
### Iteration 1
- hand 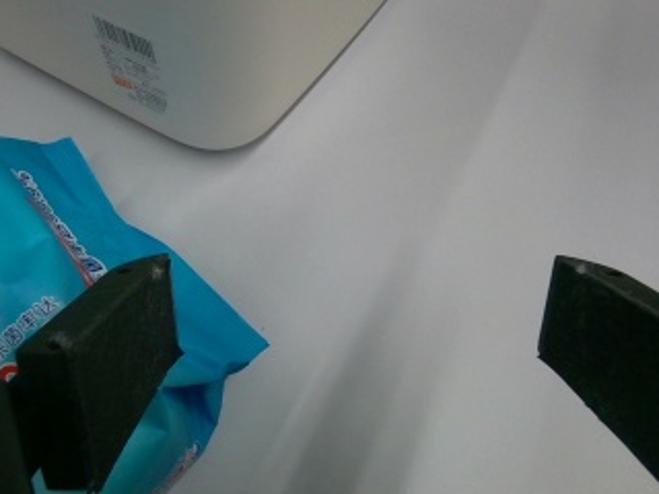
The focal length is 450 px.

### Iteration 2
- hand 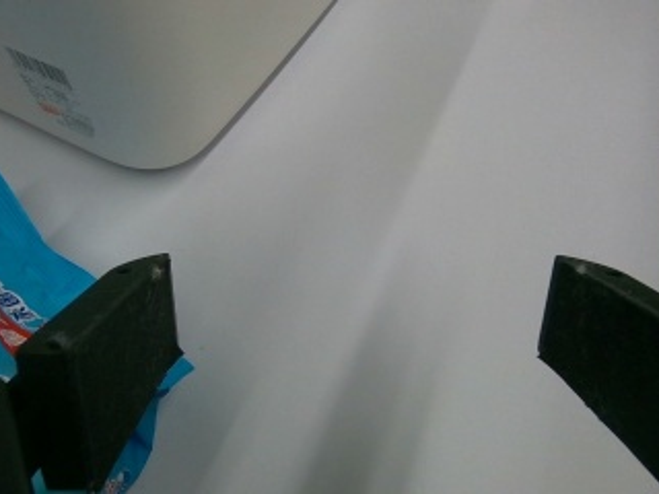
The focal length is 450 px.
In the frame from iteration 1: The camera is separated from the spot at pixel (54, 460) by 62 millimetres.
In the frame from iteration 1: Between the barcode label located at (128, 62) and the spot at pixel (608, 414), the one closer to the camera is the spot at pixel (608, 414).
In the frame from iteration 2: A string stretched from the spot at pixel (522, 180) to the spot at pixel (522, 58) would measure 100 millimetres.
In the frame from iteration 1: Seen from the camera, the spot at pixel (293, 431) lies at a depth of 156 millimetres.
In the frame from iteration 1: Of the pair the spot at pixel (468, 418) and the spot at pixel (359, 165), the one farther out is the spot at pixel (359, 165).
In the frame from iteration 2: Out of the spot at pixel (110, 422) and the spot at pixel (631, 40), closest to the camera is the spot at pixel (110, 422).
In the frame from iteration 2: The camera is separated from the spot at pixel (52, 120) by 181 millimetres.
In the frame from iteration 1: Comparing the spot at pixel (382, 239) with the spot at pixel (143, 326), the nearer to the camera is the spot at pixel (143, 326).
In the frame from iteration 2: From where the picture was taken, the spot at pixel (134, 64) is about 141 millimetres away.
